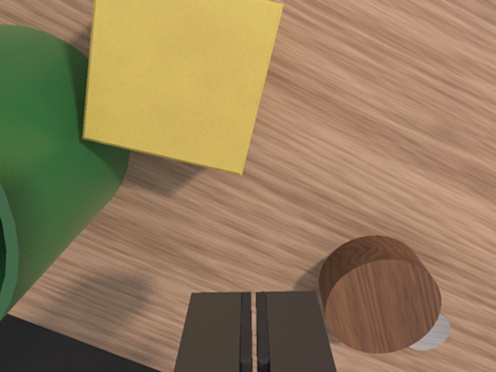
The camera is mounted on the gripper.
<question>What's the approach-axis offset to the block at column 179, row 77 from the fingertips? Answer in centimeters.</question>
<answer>Still 4.1 cm.</answer>
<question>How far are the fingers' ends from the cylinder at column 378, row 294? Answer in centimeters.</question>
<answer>9.9 cm, roughly.</answer>
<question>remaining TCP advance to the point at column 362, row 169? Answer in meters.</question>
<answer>Looks like 0.091 m.</answer>
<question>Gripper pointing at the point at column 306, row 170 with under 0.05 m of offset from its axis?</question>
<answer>yep</answer>
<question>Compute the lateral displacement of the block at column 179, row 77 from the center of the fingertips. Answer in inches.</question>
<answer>Probably 0.8 in to the left.</answer>
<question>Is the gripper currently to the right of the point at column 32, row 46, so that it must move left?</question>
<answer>yep</answer>
